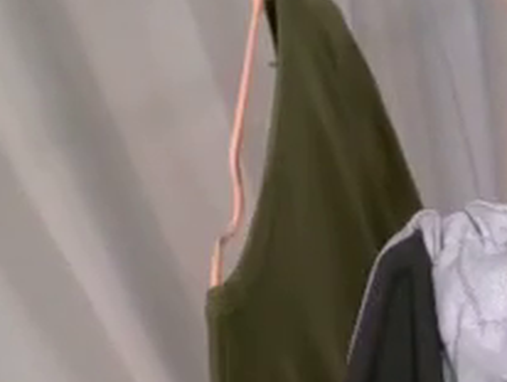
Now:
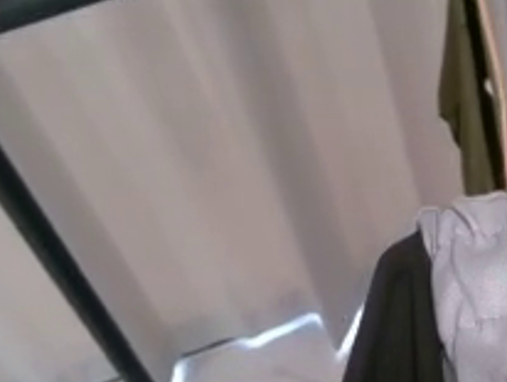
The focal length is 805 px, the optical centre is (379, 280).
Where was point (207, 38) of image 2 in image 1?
[56, 175]
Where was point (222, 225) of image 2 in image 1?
out of view
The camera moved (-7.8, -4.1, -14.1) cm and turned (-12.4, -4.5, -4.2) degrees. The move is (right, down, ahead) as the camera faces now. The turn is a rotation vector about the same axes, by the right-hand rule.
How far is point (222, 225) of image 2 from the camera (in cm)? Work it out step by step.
Match in image 1: out of view, so can't triangulate
Estimated depth ≈ 145.6 cm
